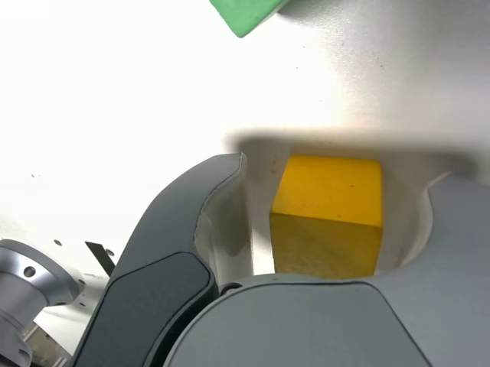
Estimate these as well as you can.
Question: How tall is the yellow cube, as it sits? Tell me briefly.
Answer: It's 4.3 centimetres tall.

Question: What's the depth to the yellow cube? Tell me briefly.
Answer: Roughly 10.8 centimetres.

